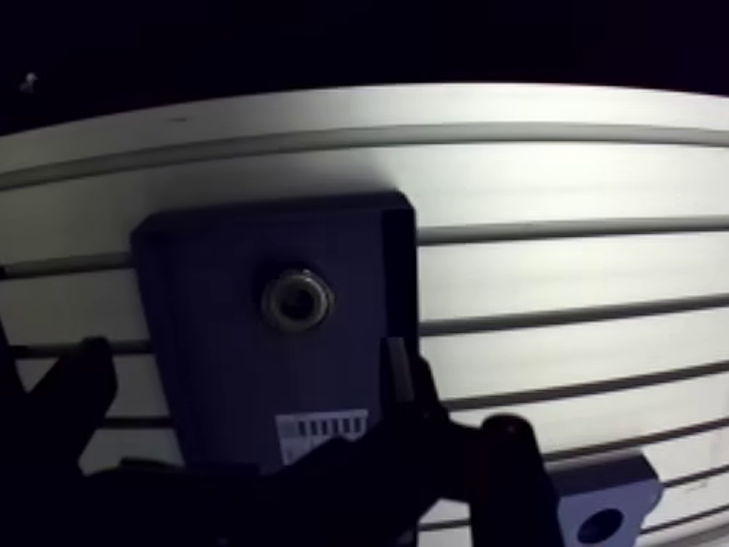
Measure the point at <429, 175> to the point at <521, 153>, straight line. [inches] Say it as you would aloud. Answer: Two inches
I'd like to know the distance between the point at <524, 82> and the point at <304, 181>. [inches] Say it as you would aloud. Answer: Five inches
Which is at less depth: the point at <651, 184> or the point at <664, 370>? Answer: The point at <651, 184>
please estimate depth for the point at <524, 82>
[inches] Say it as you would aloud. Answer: Ten inches
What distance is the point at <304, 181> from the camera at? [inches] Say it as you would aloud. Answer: Ten inches
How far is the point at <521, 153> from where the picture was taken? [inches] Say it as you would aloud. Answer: Ten inches
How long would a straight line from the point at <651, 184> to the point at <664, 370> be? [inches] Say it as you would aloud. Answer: Five inches
